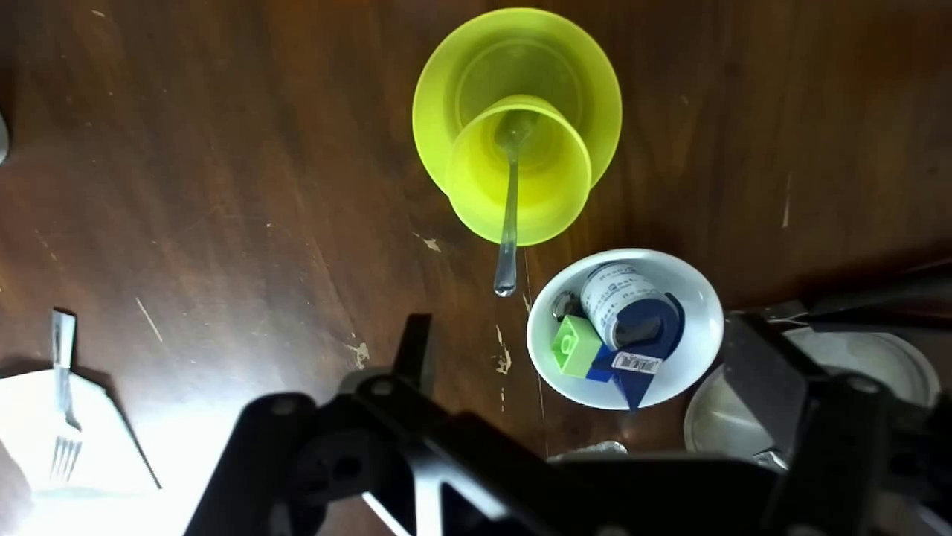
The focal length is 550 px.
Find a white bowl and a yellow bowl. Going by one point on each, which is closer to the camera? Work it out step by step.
White bowl: at (672, 274), depth ~ 37.6 cm
Yellow bowl: at (520, 53), depth ~ 33.8 cm
Comparison: 33.8 < 37.6
Closer to the camera: yellow bowl
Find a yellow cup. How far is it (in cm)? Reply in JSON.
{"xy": [553, 153], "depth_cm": 36.0}
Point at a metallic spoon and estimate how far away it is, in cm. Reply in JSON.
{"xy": [517, 123], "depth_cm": 36.4}
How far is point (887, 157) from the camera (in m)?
0.359
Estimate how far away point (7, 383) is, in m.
0.523
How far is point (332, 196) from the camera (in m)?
0.402
